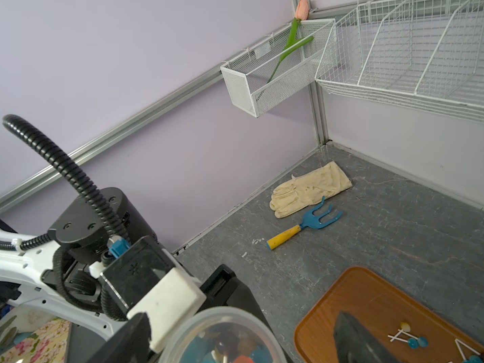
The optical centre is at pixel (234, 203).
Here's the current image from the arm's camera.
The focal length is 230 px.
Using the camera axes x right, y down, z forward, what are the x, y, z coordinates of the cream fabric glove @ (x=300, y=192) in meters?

(0.192, -0.016, 0.722)

